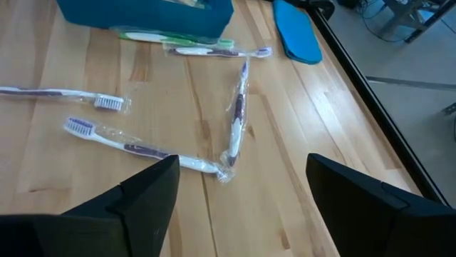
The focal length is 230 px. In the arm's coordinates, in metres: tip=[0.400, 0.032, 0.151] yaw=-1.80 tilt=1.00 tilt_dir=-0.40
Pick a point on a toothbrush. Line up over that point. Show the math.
Toothbrush: at (263, 53)
Where the gripper would land: (196, 234)
Offset right in the image ≈ 0.098 m
Offset up in the image ≈ 0.306 m
Image right, in the arm's axes = (cos(yaw), sin(yaw)) = (cos(-1.80), sin(-1.80)) = (-0.227, -0.974)
Image up, in the arm's axes = (-sin(yaw), cos(yaw)) = (0.974, -0.227)
Move = offset right · image right + offset up · image up = 0.098 · (-0.227, -0.974) + 0.306 · (0.974, -0.227) = (0.276, -0.165) m
New position = tip + move = (0.400, 0.032) + (0.276, -0.165) = (0.676, -0.133) m
Length of the move = √(0.276² + (-0.165)²) = 0.322 m
Lined up before the move (within 0.02 m)? 0.322 ≥ 0.02, so no
